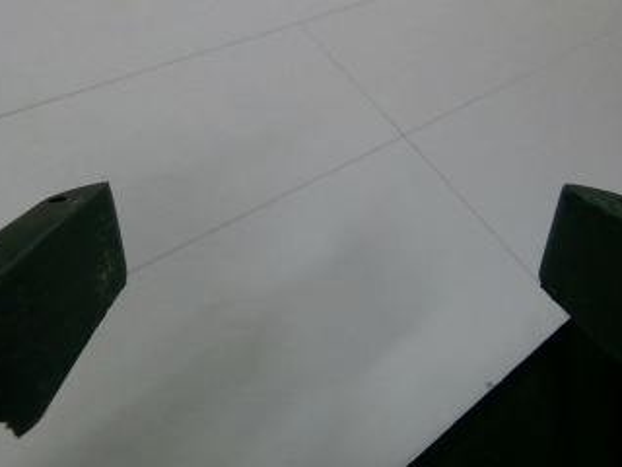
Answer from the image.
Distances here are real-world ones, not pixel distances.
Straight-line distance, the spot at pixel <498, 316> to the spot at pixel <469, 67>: 148 mm.
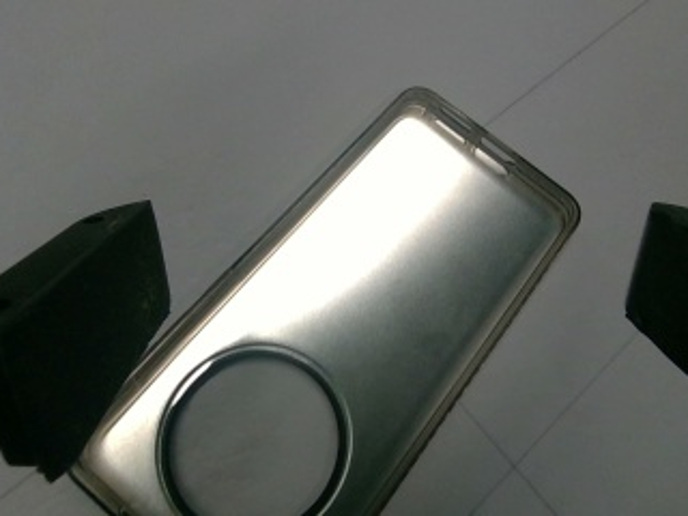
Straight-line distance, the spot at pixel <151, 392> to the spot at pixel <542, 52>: 193 mm.
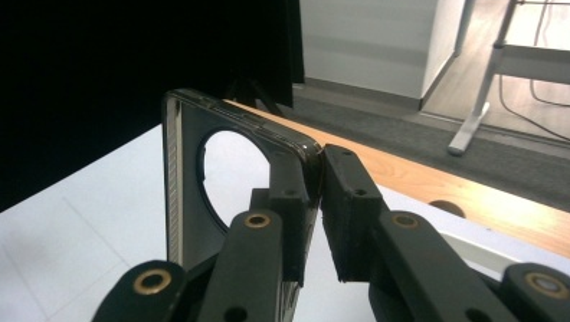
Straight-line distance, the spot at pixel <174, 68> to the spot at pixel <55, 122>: 493 mm.
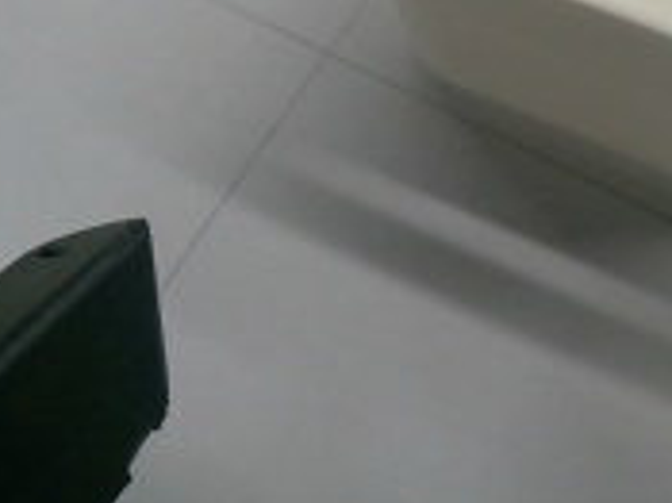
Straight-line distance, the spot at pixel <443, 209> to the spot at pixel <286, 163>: 34 mm.
